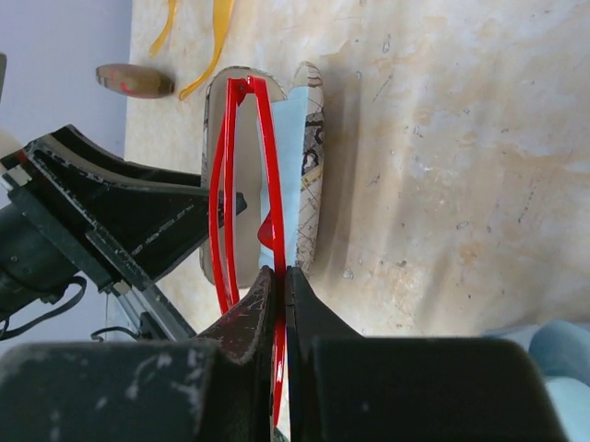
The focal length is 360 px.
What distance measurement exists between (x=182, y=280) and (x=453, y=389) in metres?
0.453

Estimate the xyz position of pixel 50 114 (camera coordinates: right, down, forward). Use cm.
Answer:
(-39.4, -17.6, 57.5)

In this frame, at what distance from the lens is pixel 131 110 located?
573mm

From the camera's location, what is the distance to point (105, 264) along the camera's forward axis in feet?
0.668

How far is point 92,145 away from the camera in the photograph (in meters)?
0.238

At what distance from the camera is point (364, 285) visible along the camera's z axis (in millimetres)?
236

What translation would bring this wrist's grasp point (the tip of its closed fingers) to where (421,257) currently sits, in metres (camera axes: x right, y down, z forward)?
(0.075, -0.001, 0.055)

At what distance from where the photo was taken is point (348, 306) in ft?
0.810

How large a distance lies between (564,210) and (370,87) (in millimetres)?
128

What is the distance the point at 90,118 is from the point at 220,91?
0.482m

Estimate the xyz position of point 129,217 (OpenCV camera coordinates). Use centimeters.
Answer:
(-9.5, -0.4, 20.7)

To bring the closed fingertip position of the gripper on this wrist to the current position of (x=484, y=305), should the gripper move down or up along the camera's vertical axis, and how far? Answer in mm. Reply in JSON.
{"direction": "down", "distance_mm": 20}

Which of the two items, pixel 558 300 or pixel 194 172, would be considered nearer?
pixel 558 300

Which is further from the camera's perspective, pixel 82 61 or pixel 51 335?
pixel 51 335

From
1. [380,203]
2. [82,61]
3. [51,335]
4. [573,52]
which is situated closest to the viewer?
[573,52]

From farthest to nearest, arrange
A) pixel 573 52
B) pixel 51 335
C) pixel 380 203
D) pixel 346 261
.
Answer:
pixel 51 335
pixel 346 261
pixel 380 203
pixel 573 52

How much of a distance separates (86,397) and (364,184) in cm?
21.5

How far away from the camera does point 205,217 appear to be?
0.757 feet

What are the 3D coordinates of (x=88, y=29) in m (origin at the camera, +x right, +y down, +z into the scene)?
(-0.330, -0.312, 0.570)

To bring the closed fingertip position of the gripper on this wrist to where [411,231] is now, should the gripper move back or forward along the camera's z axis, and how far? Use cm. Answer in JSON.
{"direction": "forward", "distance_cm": 5.9}

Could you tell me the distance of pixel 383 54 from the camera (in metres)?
0.217

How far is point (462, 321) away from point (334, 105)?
15.9 centimetres

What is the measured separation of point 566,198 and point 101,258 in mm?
232

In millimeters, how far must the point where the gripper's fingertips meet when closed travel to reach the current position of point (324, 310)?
55

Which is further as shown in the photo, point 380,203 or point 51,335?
point 51,335

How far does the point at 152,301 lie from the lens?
1.776 ft

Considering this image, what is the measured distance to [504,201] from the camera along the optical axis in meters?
0.170
